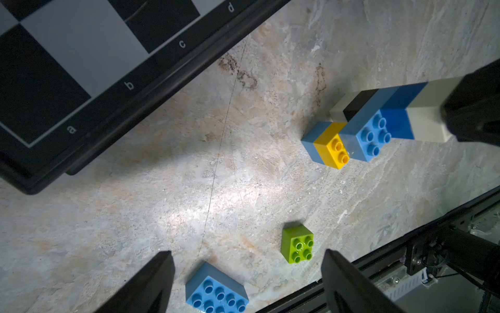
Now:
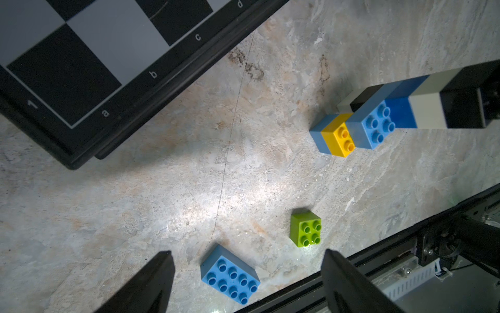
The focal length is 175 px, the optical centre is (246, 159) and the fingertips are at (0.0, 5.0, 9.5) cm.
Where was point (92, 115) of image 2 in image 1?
[54, 132]
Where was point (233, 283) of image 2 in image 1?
[220, 303]
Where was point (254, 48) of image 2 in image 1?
[247, 55]
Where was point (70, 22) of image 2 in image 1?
[24, 21]
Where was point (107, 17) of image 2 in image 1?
[72, 18]
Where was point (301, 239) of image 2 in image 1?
[293, 255]
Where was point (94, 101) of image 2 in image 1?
[57, 116]
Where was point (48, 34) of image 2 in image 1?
out of view
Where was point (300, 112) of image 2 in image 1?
[295, 124]
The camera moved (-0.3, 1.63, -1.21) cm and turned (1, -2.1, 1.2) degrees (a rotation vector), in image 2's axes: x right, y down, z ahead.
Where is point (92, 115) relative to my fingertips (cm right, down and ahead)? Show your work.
Match in image 1: (54, 132)
Lens distortion: small
With the camera's turn undone = (54, 132) rotated by (-1, 2.1, -1.2) degrees = (68, 140)
Parallax in y = 140 - 115 = 25 px
Pixels from centre = 140 - 159 = -19 px
Depth = (focal length * move down - pixels from centre * move ahead) / parallax = (175 * 1.63 - (-19) * (-1.21)) / 25 = (285.25 - 22.99) / 25 = 262.26 / 25 = 10.5 cm
Right of the camera ≈ -9.3 cm
Down from the camera ≈ -2.5 cm
Offset = (right, down, depth) - fingertips = (-9.3, -2.5, 10.5) - (0.0, 5.0, 9.5) = (-9.3, -7.5, 1.0) cm
Between the fingers? no
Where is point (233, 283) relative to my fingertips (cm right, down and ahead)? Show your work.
Match in image 1: (220, 303)
Lens distortion: small
With the camera's turn undone = (220, 303) rotated by (-1, 2.1, -1.2) degrees = (229, 308)
Parallax in y = 308 - 283 = 25 px
Pixels from centre = 308 - 159 = 149 px
Depth = (focal length * move down - pixels from centre * move ahead) / parallax = (175 * 1.63 - 149 * (-1.21)) / 25 = (285.25 - (-180.29)) / 25 = 465.54 / 25 = 18.6 cm
Right of the camera ≈ -1.4 cm
Down from the camera ≈ 12.3 cm
Offset = (right, down, depth) - fingertips = (-1.4, 12.3, 18.6) - (0.0, 5.0, 9.5) = (-1.4, 7.3, 9.1) cm
Between the fingers? no
